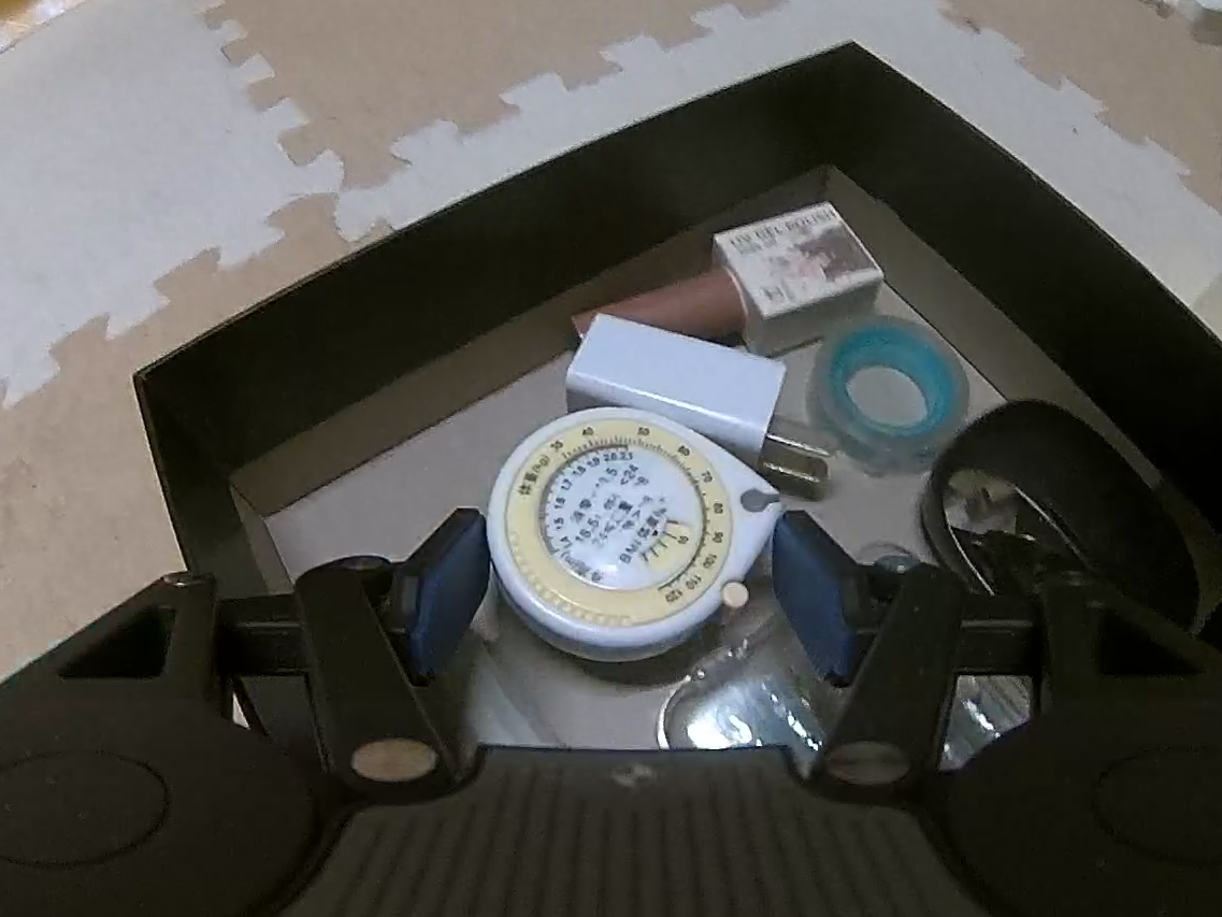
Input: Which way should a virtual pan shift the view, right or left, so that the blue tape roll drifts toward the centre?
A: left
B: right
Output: B: right
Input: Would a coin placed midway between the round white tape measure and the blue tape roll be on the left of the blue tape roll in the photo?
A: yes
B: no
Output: A: yes
